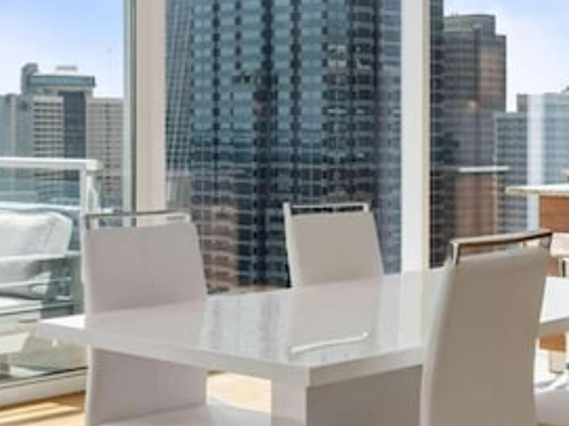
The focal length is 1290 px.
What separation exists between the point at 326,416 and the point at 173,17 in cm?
351

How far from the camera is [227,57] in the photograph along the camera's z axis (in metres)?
6.45

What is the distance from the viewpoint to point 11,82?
5638 mm

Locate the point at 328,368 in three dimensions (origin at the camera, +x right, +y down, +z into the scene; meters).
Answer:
(0.09, 0.30, 2.56)

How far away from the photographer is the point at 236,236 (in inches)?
258

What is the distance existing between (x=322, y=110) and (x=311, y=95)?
126 mm

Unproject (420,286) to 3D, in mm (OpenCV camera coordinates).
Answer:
(406, 218, 3837)

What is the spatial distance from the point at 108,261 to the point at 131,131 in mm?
2594

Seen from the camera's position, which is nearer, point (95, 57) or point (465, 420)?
point (465, 420)

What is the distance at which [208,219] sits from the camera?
6.44 metres

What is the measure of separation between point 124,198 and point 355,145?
5.57 ft

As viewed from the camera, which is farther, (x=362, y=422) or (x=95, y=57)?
(x=95, y=57)

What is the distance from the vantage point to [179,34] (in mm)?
6238

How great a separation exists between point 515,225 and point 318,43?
218cm

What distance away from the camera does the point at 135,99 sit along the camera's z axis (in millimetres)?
6011

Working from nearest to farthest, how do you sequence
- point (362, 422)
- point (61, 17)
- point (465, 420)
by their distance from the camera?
point (465, 420), point (362, 422), point (61, 17)

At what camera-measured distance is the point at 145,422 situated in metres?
3.32

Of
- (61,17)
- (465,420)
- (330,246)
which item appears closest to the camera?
(465,420)

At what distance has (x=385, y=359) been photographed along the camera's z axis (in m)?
2.68

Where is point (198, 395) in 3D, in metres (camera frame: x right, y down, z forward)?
(-0.23, 0.50, 3.61)

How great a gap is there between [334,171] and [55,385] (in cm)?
208

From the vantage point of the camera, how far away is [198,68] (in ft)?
20.7

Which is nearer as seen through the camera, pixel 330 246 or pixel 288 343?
pixel 288 343
